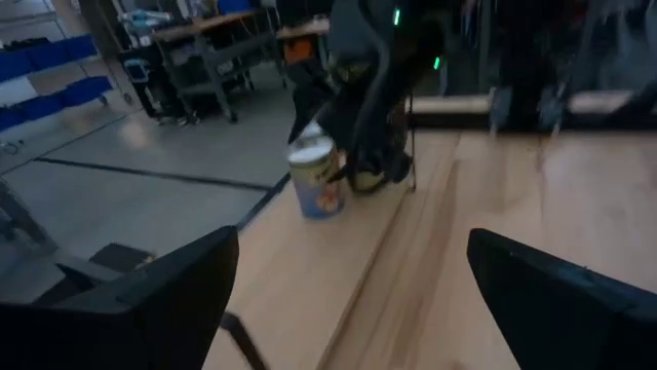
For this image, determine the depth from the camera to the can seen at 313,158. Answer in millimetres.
430 mm
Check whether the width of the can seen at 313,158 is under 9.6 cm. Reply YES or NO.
YES
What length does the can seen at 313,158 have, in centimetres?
11.6 cm
